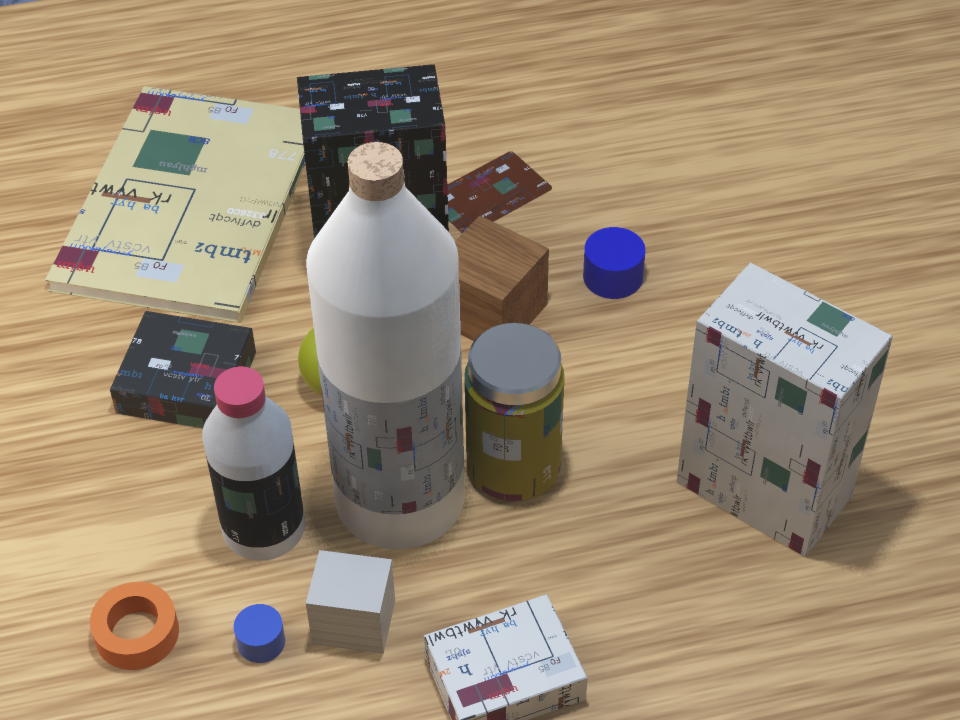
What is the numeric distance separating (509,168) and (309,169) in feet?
0.754

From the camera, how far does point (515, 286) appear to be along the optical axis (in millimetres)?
1258

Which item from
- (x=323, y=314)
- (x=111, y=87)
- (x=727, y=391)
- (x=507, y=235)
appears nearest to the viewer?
(x=323, y=314)

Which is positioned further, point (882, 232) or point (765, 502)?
point (882, 232)

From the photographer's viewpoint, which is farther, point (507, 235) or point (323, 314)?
point (507, 235)

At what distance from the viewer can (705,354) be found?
110.8 cm

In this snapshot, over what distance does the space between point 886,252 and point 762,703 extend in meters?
0.405

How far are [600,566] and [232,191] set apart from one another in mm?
433

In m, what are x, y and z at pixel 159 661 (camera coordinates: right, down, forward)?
(-0.203, 0.191, 1.134)

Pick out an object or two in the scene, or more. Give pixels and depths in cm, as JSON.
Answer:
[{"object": "box", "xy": [178, 367], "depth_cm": 125.3}, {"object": "bottle", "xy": [253, 468], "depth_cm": 110.6}]

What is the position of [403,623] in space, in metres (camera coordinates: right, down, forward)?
(-0.049, 0.169, 1.151)

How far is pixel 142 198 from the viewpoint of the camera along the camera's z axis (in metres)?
1.382

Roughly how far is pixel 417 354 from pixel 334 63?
1.732ft

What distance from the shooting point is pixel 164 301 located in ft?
4.331

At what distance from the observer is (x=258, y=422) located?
3.595 feet

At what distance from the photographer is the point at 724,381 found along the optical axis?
3.653 feet

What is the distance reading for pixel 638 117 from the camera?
145.5 cm

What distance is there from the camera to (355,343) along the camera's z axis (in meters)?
1.031
